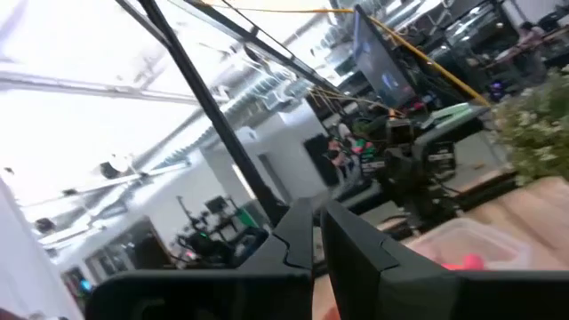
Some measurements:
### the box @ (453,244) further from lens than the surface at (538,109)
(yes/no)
yes

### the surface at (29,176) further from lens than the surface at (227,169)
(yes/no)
no

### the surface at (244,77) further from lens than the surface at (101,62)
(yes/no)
yes

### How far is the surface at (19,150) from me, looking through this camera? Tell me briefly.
About 308 cm from the camera.

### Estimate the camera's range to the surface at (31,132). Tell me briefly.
Close to 307 cm.

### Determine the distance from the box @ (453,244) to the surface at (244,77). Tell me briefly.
Just about 478 cm.

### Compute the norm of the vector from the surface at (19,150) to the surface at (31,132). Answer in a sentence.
It's about 24 cm.

